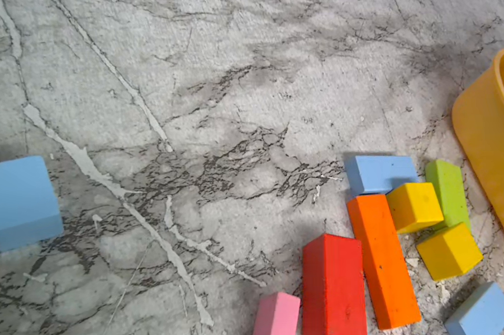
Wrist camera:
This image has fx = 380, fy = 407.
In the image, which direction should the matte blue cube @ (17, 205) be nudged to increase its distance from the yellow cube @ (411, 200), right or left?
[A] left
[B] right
[A] left
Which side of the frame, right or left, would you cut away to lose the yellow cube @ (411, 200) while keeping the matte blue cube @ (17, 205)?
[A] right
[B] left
[A] right
